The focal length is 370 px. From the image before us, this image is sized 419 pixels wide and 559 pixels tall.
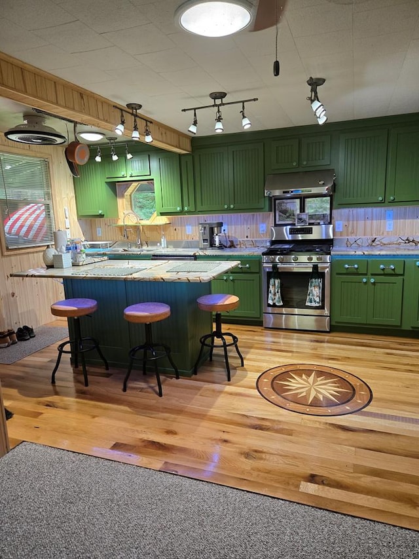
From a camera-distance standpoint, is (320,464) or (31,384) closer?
(320,464)

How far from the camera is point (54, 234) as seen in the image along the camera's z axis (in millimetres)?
3646

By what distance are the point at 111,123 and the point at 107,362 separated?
2.25 metres

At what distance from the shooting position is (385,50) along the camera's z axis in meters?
2.44

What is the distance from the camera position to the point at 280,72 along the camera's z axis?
9.11ft

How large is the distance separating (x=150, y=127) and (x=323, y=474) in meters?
3.67

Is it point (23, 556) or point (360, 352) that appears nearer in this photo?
point (23, 556)

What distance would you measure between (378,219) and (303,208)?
93 centimetres

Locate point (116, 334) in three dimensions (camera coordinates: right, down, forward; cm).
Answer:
(-89, 53, 358)

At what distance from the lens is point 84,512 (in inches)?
73.8

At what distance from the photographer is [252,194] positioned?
495cm

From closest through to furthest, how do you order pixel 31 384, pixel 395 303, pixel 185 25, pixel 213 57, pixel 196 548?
pixel 196 548, pixel 185 25, pixel 213 57, pixel 31 384, pixel 395 303

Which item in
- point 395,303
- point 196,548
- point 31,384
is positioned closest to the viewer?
point 196,548

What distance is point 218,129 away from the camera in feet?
10.5

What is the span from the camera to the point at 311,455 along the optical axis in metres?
2.24

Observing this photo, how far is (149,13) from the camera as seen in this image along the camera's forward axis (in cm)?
191

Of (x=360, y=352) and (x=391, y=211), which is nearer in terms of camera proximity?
(x=360, y=352)

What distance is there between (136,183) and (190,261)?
2.49 metres

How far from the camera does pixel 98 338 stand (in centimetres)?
367

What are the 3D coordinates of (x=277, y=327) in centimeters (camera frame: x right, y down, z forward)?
(85, 60, 464)

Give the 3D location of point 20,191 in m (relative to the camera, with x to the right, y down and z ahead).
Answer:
(-2.48, -1.15, 4.89)

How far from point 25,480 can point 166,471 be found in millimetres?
805

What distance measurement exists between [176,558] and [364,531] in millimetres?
852
